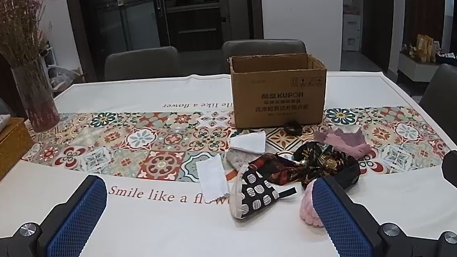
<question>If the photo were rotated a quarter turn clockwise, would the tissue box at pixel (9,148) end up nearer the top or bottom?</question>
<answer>top</answer>
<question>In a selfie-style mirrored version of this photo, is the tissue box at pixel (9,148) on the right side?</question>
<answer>yes</answer>
